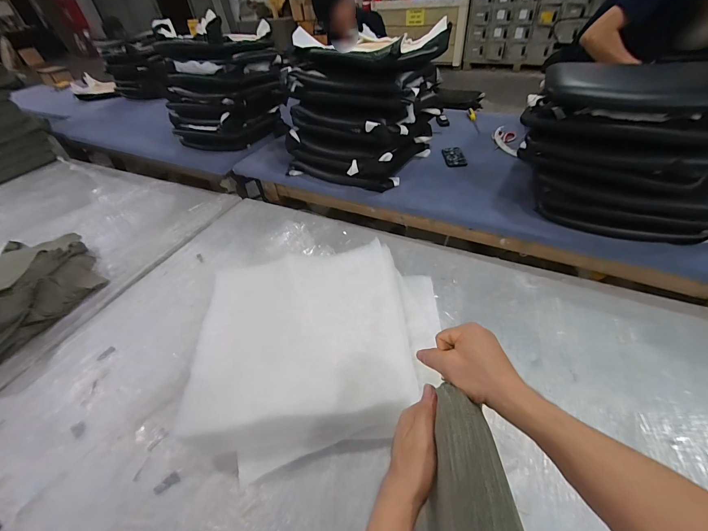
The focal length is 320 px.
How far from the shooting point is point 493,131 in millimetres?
1527

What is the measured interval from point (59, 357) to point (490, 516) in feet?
3.978

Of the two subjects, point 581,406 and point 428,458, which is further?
point 581,406

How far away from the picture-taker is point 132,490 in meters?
0.683

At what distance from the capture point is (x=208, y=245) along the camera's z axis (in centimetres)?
128.5

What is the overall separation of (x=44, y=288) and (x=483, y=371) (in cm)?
132.9

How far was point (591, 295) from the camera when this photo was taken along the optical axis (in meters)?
0.972

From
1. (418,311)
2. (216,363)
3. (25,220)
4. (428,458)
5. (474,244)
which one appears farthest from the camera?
(25,220)

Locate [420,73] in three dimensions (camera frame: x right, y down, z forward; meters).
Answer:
(0.251, -0.724, 1.192)

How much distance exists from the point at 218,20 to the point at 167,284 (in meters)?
1.099

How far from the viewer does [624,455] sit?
0.279 metres

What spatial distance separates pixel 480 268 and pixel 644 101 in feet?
1.895

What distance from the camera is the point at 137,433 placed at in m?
0.783

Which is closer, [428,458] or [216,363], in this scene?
[428,458]

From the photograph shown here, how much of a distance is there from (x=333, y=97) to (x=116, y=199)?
126.4 centimetres

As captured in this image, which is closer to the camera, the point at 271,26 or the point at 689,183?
the point at 689,183

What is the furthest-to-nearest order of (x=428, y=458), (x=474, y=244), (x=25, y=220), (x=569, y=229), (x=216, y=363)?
1. (x=25, y=220)
2. (x=474, y=244)
3. (x=569, y=229)
4. (x=216, y=363)
5. (x=428, y=458)

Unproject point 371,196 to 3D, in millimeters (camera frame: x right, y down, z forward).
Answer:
(71, -271, 1253)

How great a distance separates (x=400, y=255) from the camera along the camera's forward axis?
1.154 meters

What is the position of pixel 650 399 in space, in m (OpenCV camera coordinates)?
(0.688, 0.311, 0.738)

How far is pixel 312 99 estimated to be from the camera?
1215 mm

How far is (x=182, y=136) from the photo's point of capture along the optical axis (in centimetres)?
160.1

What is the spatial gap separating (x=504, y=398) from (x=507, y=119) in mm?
1627
